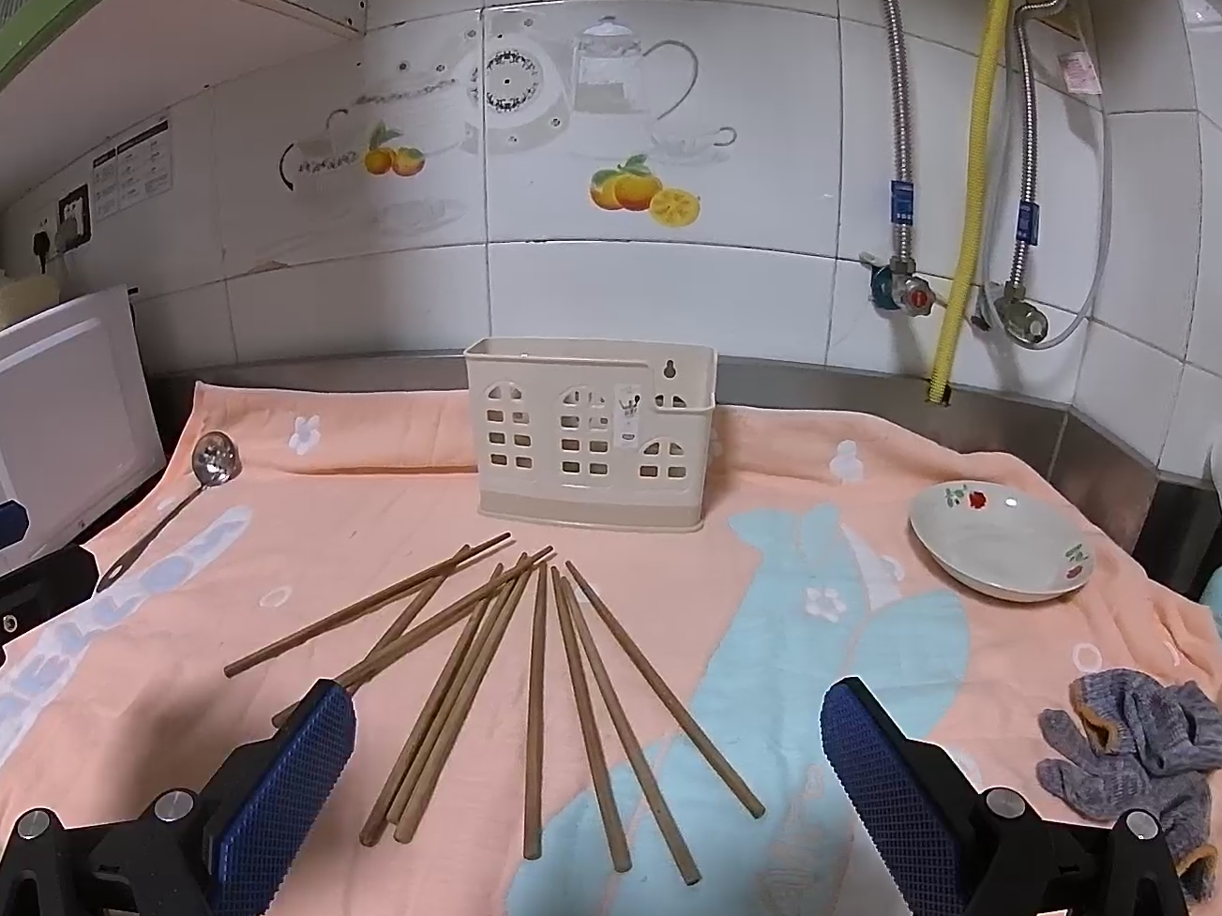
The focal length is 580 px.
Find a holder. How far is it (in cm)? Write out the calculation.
Location: (590, 439)
Edge pixels: (472, 428), (709, 439)
Size in pixels = sqrt((709 - 472)^2 + (439 - 428)^2) = 237 px
Physical size: about 18.9 cm
Depth = focal length * physical size / size in pixels = 580 * 18.9 / 237 = 46.3 cm
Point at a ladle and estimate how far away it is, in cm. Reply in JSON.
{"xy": [214, 458], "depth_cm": 55.9}
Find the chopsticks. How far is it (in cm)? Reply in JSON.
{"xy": [534, 711], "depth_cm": 30.4}
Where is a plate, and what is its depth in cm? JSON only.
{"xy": [1003, 542], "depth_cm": 42.7}
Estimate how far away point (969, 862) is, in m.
0.06
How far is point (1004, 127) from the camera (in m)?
0.34
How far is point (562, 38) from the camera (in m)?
0.39
